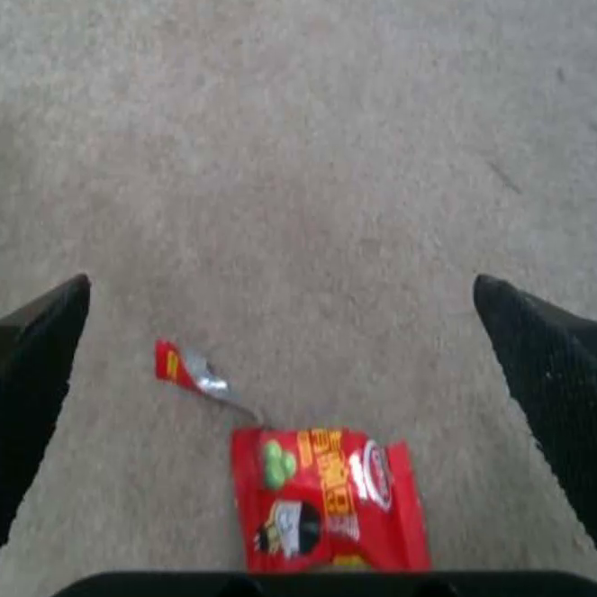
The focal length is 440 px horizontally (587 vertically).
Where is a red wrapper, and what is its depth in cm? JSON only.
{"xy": [327, 497], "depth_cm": 17.4}
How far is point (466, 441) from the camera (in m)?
0.18
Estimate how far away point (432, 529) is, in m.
0.17
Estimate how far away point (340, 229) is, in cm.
22.6
